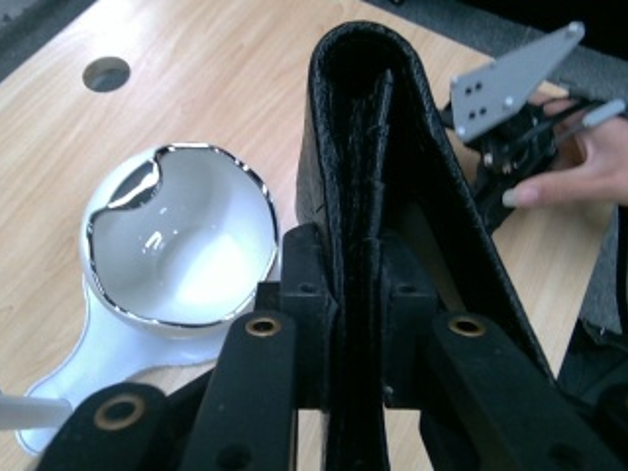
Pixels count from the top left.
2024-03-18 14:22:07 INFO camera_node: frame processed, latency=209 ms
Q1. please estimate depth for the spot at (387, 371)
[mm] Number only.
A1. 81

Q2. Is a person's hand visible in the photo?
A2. Yes, on the right.

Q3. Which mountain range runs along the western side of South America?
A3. The Andes run along the western side of South America.

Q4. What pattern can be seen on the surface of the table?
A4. The table has a light wood grain pattern.

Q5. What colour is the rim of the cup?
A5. Shiny silver

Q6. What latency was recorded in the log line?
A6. 209 ms

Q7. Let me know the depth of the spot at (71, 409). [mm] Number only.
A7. 303

